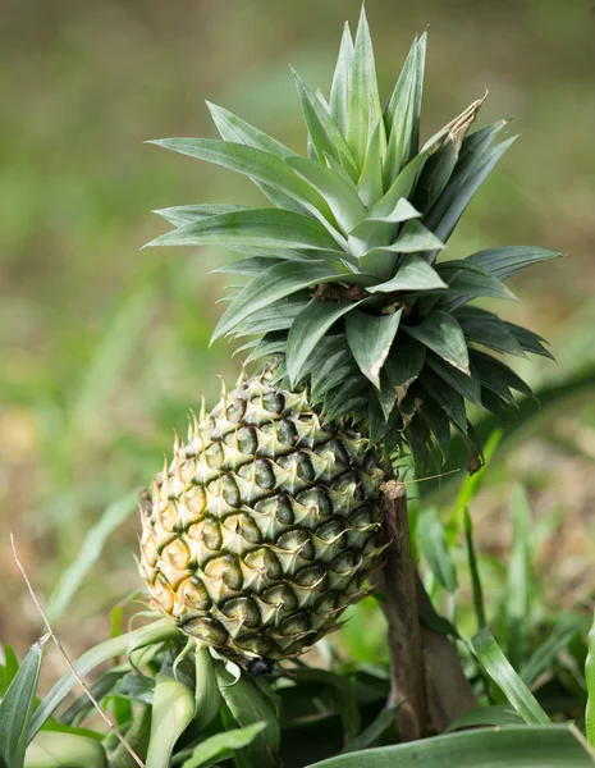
In camera coordinates, the brown stem near (402, 618) has a depth of 0.719 metres.
In camera coordinates, the pineapple leaf near (252, 231) has a depth of 0.667 metres.
In camera coordinates, the green foliage near (369, 252) has a depth of 0.662 metres.
In camera coordinates, the surface at (198, 507) has a depth of 0.676 metres.
In camera coordinates, the pineapple near (330, 359) has a depth of 0.670 metres.
In camera coordinates, the surface at (339, 256) has a depth of 0.677 metres.
The surface at (283, 568) sits 0.666 metres from the camera.
